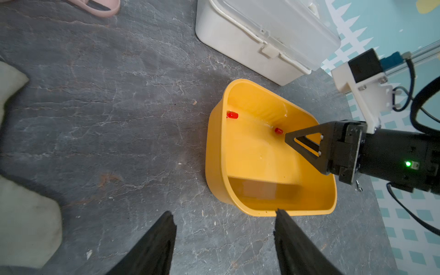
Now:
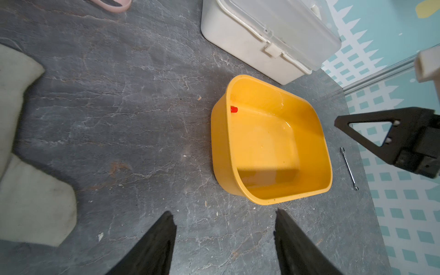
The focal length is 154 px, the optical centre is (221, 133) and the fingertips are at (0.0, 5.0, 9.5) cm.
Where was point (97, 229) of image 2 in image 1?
[85, 247]
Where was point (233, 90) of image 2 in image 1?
[230, 94]
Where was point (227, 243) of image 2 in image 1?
[226, 253]
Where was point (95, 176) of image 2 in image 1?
[83, 189]
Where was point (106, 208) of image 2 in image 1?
[95, 223]
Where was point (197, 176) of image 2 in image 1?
[193, 184]
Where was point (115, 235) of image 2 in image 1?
[104, 252]
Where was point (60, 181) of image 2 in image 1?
[44, 197]
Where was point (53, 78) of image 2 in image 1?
[38, 87]
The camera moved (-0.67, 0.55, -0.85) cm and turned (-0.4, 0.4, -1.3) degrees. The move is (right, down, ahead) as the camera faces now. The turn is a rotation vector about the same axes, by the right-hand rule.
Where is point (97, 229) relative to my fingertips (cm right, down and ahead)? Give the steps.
Same point in image 1: (85, 247)
Lens distortion: small
With the camera's turn undone = (85, 247) rotated by (0.4, -0.4, 1.3) degrees = (81, 243)
Disparity in x = 81 − 97 = -16 px
Pixels from centre = 81 − 221 = -140 px
Depth = (focal length × move right − pixels from centre × move ahead) ÷ disparity = (154 × (-0.67) − (-140) × (-0.85)) ÷ (-16) = (-103.18 − 119) ÷ (-16) = -222.18 ÷ (-16) = 13.9 cm
Right of the camera ≈ -11.3 cm
Down from the camera ≈ 8.2 cm
From the fingertips = (right, down, depth) − fingertips = (-11.3, 8.2, 13.9) − (0.0, 5.0, 9.5) = (-11.3, 3.2, 4.4) cm
If I closed now, would that point be between the fingertips? no
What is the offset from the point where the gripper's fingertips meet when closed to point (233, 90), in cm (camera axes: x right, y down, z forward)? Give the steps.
Same point in image 1: (230, 94)
Lens distortion: small
With the camera's turn undone = (230, 94) rotated by (0.4, -0.4, 1.3) degrees = (230, 93)
Disparity in x = 230 − 233 = -3 px, too small to triangulate
Depth ≈ 23.0 cm
Right of the camera ≈ 1.7 cm
Down from the camera ≈ -6.0 cm
From the fingertips = (right, down, depth) − fingertips = (1.7, -6.0, 23.0) − (0.0, 5.0, 9.5) = (1.7, -11.0, 13.5) cm
If I closed now, would that point be between the fingertips? no
